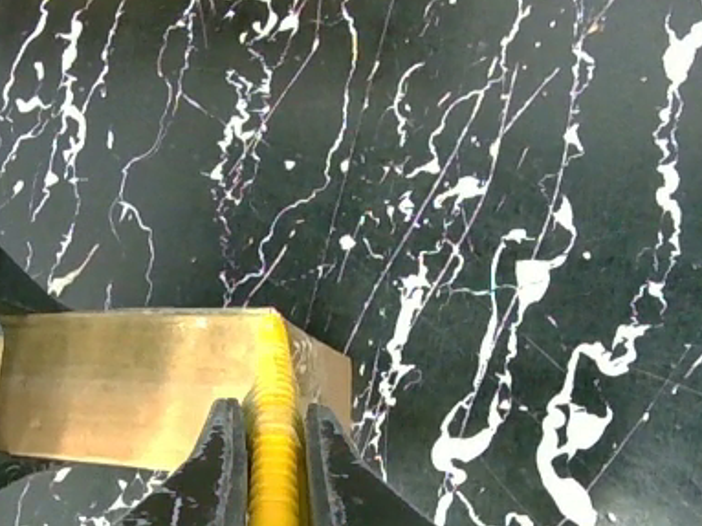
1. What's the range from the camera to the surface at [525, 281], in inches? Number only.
11.7
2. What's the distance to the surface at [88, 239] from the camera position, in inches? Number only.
14.1
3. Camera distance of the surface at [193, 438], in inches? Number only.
8.5
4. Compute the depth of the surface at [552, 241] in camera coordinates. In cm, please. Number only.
30.0
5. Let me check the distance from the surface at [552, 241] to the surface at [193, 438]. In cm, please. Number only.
16.7
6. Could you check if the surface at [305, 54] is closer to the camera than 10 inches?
No.
